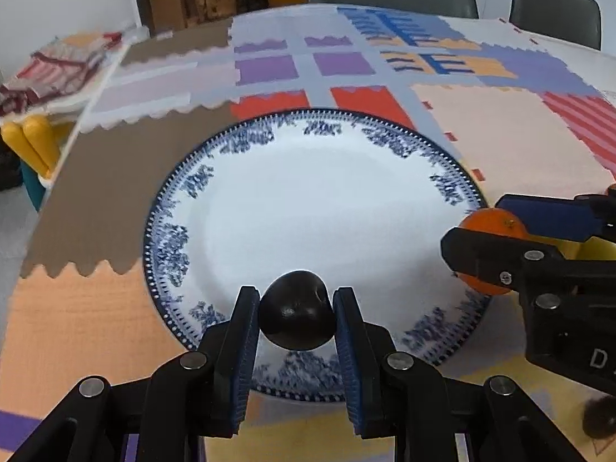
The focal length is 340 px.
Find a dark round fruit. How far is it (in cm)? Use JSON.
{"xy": [297, 316], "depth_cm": 10.5}
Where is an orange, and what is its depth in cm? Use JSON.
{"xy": [493, 222], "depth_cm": 13.8}
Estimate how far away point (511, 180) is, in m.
0.237
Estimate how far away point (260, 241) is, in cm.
20.3
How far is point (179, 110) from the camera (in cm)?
30.8
